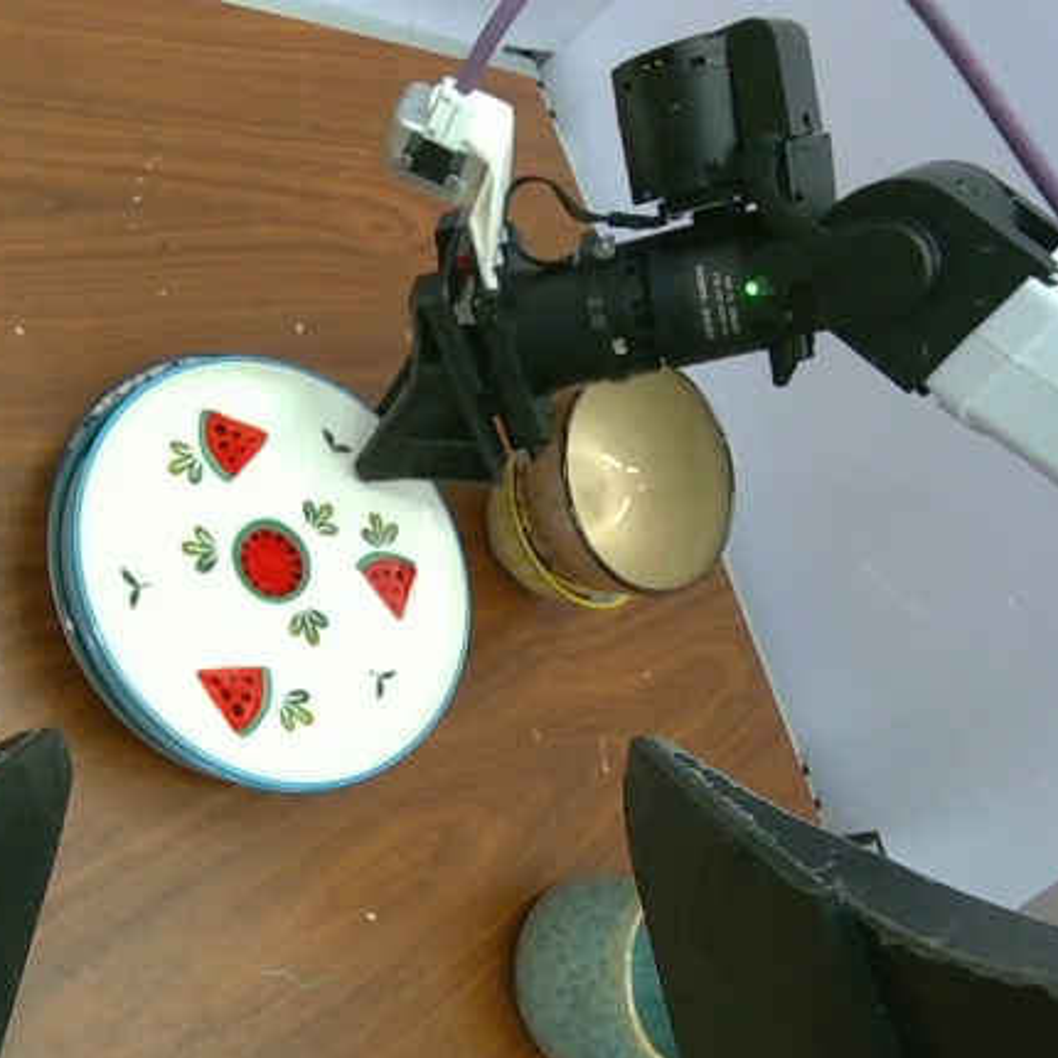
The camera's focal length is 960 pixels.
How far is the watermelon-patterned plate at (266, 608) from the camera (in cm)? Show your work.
True span ≈ 20.2 cm
Edges: (259, 360), (259, 786)
Span in pixels = 786 − 360 = 426 px
Distance from the camera = focal length × true span / span in pixels = 960 × 20.2 / 426 = 45.5 cm
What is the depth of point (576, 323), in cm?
39.9
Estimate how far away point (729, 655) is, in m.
0.75
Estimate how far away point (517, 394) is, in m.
0.42
